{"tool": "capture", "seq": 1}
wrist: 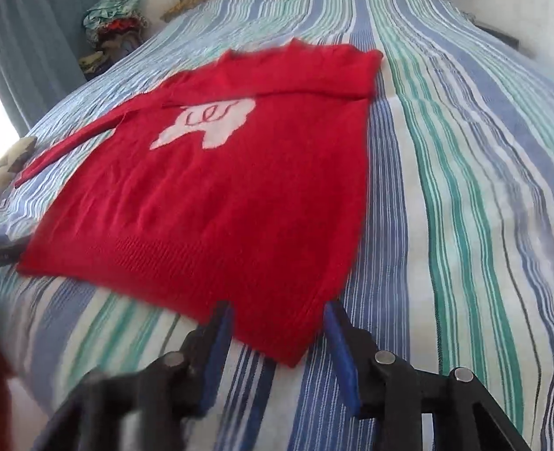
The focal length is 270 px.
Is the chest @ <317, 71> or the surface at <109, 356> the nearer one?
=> the surface at <109, 356>
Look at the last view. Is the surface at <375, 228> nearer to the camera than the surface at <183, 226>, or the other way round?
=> the surface at <375, 228>
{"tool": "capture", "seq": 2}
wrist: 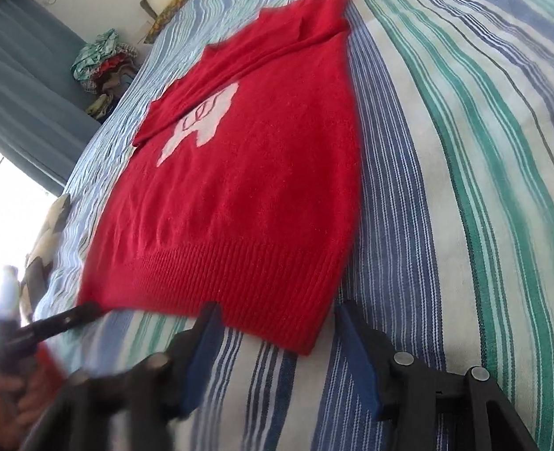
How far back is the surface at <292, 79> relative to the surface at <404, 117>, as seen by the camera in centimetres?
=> 7.1cm
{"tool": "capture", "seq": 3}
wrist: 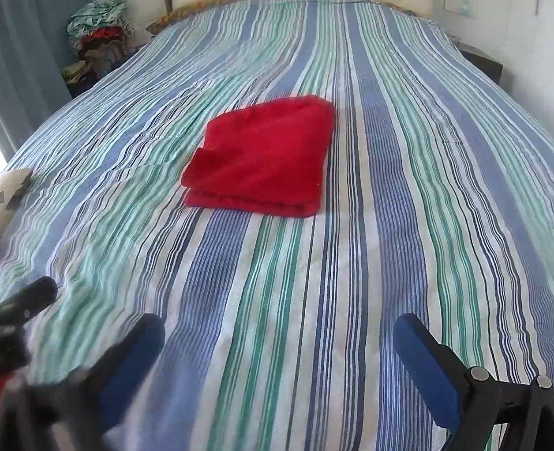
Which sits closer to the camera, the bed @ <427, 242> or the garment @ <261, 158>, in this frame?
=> the bed
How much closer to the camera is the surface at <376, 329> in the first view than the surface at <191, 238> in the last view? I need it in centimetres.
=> 18.6cm
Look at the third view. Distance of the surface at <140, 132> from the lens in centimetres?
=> 52.0cm
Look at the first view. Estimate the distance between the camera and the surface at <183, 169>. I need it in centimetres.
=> 23.5cm
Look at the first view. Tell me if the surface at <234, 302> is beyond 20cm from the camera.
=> no
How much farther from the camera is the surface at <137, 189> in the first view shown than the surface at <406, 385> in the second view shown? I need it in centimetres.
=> 17.3cm
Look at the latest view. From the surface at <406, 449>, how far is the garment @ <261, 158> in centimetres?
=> 36.1cm
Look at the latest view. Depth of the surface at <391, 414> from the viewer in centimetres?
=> 17.0cm
